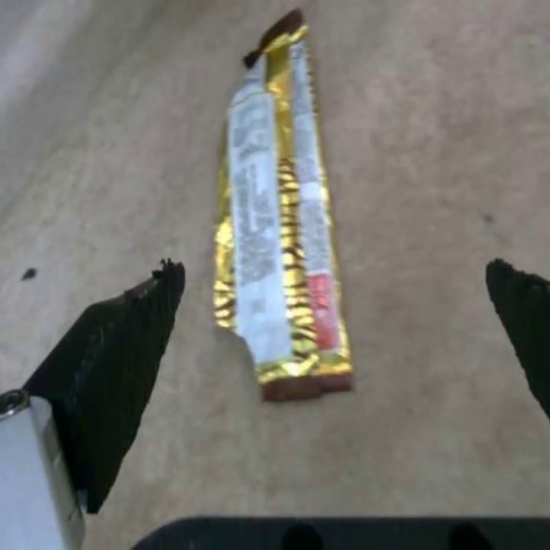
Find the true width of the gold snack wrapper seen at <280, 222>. 73 mm
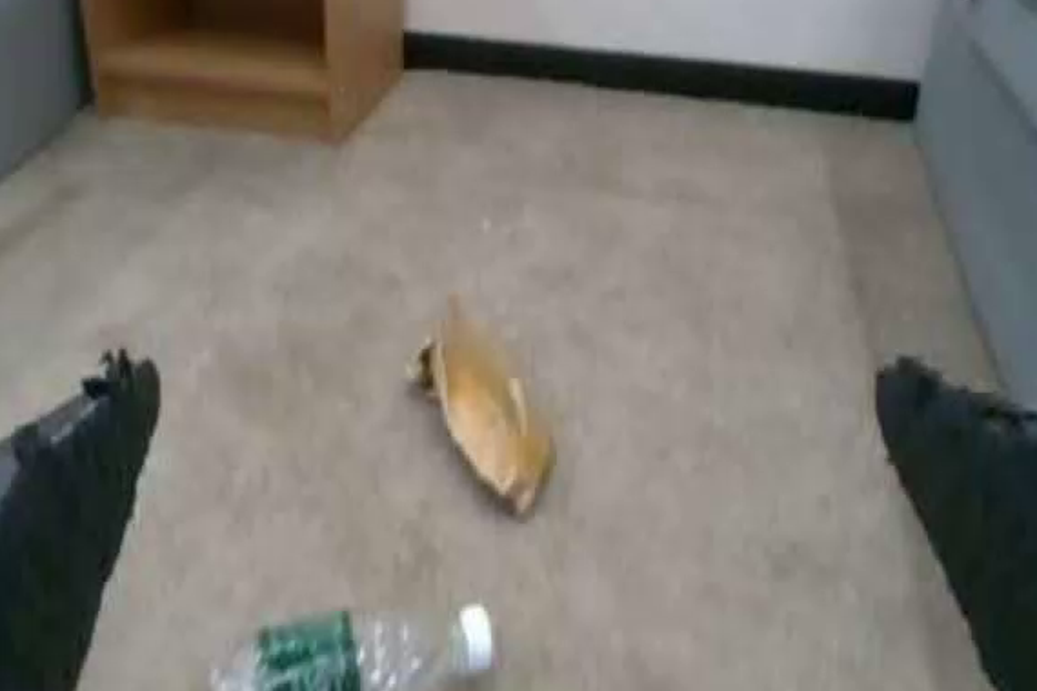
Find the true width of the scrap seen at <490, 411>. 72 mm
